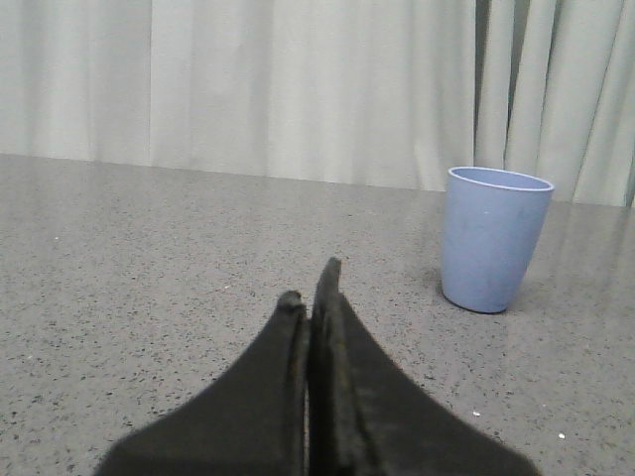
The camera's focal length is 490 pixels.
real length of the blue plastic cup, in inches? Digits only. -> 4.8
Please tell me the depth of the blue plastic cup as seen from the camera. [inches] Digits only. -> 14.0
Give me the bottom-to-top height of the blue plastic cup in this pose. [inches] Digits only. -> 4.1
